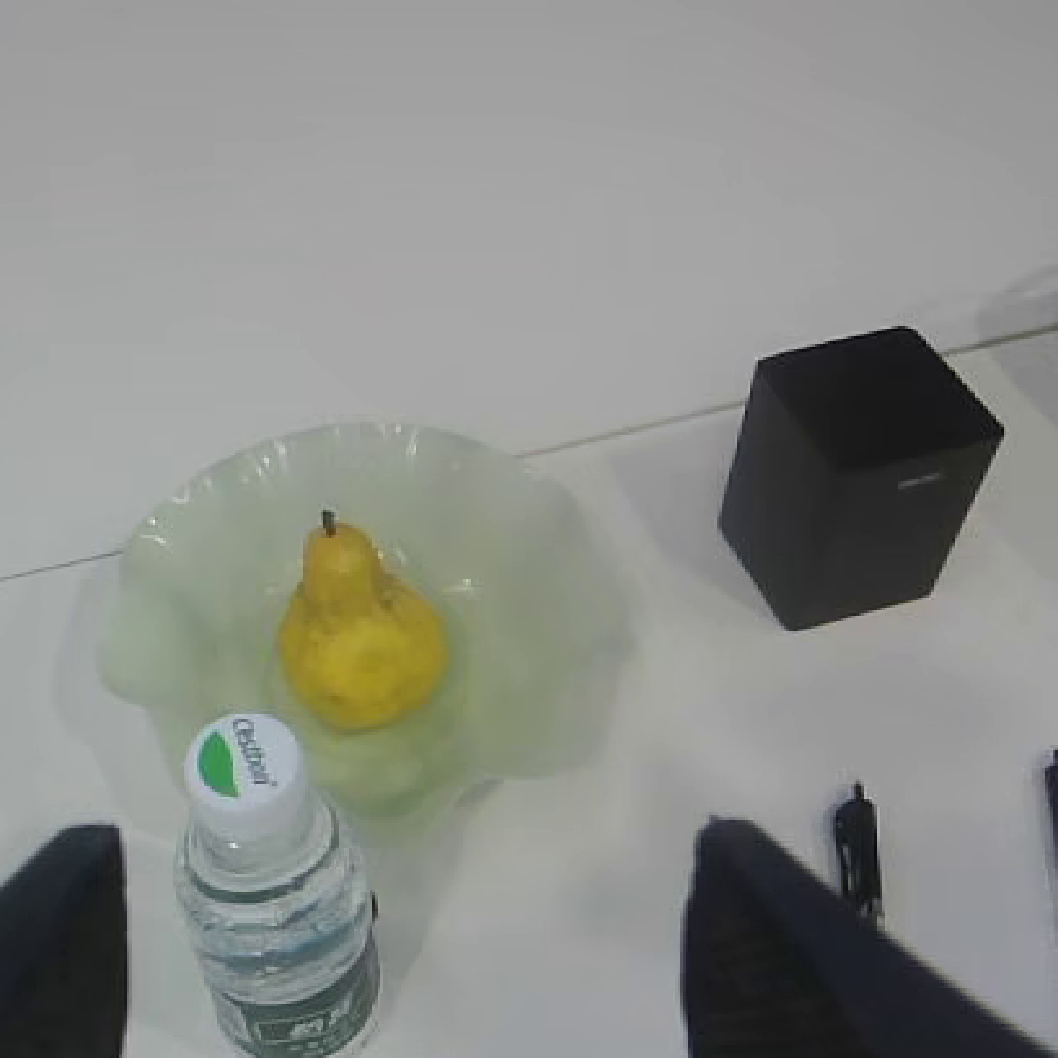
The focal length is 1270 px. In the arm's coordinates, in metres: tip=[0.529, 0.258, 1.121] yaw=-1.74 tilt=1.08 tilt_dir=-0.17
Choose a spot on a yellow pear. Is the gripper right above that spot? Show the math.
Yellow pear: pixel (360, 640)
Spot straight below the gripper: below the image
Offset right in the image ≈ -0.015 m
Offset up in the image ≈ 0.259 m
Image right, in the arm's axes = (cos(yaw), sin(yaw)) = (cos(-1.74), sin(-1.74)) = (-0.168, -0.986)
Image up, in the arm's axes = (-sin(yaw), cos(yaw)) = (0.986, -0.168)
Move = offset right × image right + offset up × image up = -0.015 × (-0.168, -0.986) + 0.259 × (0.986, -0.168) = (0.258, -0.029) m
Target = tip + move = (0.529, 0.258) + (0.258, -0.029) = (0.787, 0.229) m
Distance to move = √(0.258² + (-0.029)²) = 0.260 m
Lined up (within 0.02 m)? 0.260 ≥ 0.02, so no
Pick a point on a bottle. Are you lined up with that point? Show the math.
Bottle: pixel (267, 878)
Spot straight below the gripper: below the image
Offset right in the image ≈ -0.036 m
Offset up in the image ≈ 0.112 m
Image right, in the arm's axes = (cos(yaw), sin(yaw)) = (cos(-1.74), sin(-1.74)) = (-0.168, -0.986)
Image up, in the arm's axes = (-sin(yaw), cos(yaw)) = (0.986, -0.168)
Move = offset right × image right + offset up × image up = -0.036 × (-0.168, -0.986) + 0.112 × (0.986, -0.168) = (0.116, 0.017) m
Target = tip + move = (0.529, 0.258) + (0.116, 0.017) = (0.645, 0.275) m
Distance to move = √(0.116² + 0.017²) = 0.117 m
Lined up (within 0.02 m)? 0.117 ≥ 0.02, so no
